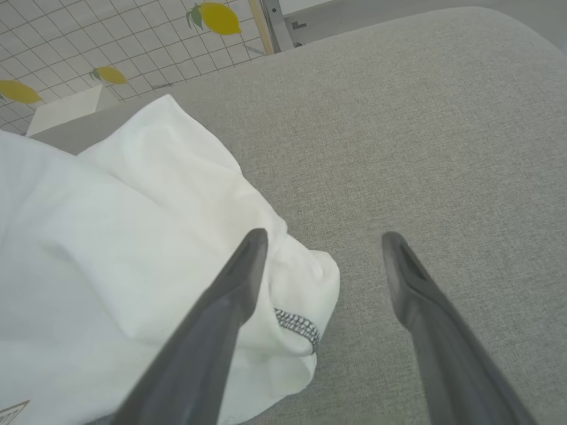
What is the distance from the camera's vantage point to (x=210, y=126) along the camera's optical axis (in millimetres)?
290

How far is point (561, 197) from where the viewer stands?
0.596ft

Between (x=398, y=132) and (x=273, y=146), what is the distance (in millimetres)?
107

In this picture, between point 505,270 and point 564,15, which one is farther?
point 564,15

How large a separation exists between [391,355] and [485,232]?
4.05 inches

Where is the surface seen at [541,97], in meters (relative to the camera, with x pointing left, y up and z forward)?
(-0.223, 0.100, 0.224)

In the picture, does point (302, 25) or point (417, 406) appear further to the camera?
point (302, 25)

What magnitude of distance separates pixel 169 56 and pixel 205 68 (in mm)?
89

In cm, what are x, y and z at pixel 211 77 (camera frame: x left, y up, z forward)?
(8.2, 15.6, 34.4)

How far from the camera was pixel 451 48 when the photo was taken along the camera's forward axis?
0.900 ft

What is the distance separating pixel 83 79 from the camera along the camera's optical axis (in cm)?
79.0

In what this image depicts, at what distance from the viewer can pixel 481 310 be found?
0.163 metres

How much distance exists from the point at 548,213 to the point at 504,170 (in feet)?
0.139

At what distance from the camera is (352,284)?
0.186 m

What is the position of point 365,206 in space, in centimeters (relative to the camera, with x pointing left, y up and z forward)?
(-6.0, 0.4, 20.9)

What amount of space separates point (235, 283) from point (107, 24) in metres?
0.844

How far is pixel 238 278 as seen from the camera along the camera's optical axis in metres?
0.083

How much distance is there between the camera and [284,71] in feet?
1.032

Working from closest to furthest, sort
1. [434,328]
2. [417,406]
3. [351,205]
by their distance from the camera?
[434,328]
[417,406]
[351,205]

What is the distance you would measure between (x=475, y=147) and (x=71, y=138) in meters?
0.409

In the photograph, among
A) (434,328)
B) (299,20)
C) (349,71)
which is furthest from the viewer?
(299,20)

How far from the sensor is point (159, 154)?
0.641ft

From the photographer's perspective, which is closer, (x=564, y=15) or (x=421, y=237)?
(x=421, y=237)
